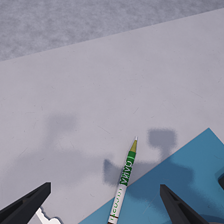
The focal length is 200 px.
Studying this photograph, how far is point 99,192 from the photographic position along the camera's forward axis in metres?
0.276

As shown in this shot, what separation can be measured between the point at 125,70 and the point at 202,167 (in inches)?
8.44

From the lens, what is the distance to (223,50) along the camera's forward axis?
416mm

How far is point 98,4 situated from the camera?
158.0 cm

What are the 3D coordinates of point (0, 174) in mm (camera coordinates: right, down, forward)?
(-154, 86, 276)

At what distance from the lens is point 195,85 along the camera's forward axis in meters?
0.370

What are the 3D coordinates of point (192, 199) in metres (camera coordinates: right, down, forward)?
(0.116, 0.126, 0.278)

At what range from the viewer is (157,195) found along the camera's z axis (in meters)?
0.277

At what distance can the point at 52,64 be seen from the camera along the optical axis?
1.193 ft

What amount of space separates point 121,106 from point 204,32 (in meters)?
0.275

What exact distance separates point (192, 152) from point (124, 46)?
24.1cm

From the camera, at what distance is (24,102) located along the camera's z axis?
12.83 inches

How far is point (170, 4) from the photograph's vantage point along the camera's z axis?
1.660 metres

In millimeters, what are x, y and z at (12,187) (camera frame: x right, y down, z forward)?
(-135, 102, 270)

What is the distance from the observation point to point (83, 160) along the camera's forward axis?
29.3 cm

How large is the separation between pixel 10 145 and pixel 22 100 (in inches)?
2.98
